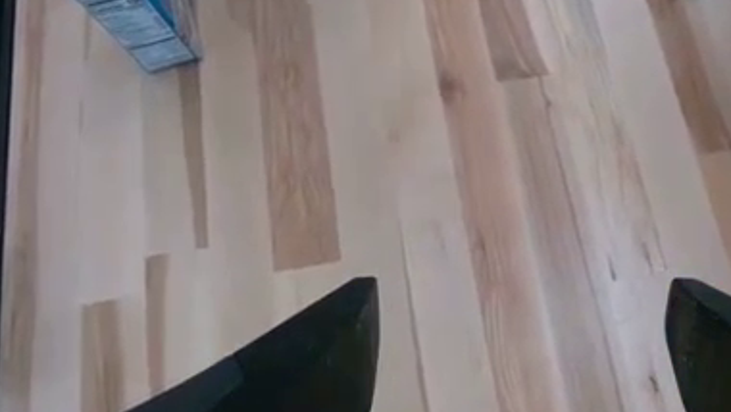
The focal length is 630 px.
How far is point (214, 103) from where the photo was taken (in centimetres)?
49.7

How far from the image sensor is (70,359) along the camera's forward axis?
449mm

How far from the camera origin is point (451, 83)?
472 millimetres

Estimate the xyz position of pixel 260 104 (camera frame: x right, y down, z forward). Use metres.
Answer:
(-0.077, -0.077, 0.491)

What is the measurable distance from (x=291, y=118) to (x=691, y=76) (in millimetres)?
307

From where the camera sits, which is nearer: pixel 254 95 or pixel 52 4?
pixel 254 95

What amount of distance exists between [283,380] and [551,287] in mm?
369

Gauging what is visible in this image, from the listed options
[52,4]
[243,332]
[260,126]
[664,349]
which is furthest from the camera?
[52,4]

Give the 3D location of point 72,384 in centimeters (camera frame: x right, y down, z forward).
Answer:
(-18.9, 11.6, 44.3)

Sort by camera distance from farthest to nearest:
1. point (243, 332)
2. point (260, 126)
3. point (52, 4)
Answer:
point (52, 4) → point (260, 126) → point (243, 332)

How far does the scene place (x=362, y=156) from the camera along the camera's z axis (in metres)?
0.464

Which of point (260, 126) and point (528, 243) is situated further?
point (260, 126)

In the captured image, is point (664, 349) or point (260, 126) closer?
point (664, 349)

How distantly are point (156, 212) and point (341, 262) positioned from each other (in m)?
0.139

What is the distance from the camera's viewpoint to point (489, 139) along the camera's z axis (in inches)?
17.82

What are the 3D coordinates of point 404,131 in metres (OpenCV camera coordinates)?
(0.031, -0.055, 0.466)

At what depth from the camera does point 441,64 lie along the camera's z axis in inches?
18.82

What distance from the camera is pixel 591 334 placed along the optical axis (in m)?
0.398

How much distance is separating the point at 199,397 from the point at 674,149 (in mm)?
438

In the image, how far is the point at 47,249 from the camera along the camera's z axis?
0.477m

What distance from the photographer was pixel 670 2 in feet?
1.520

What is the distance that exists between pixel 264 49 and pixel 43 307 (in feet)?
0.788

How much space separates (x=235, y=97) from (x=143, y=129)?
72 mm
